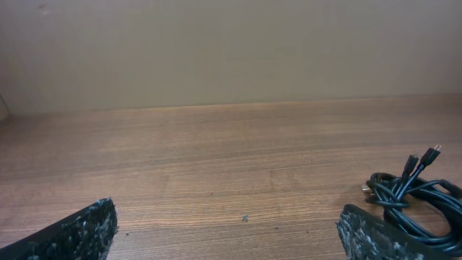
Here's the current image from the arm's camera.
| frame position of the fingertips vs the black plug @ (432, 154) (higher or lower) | lower |
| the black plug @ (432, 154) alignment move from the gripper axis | 24 centimetres to the right and 7 centimetres down |
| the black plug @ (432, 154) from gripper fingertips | 30 centimetres |
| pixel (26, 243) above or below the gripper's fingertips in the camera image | below |
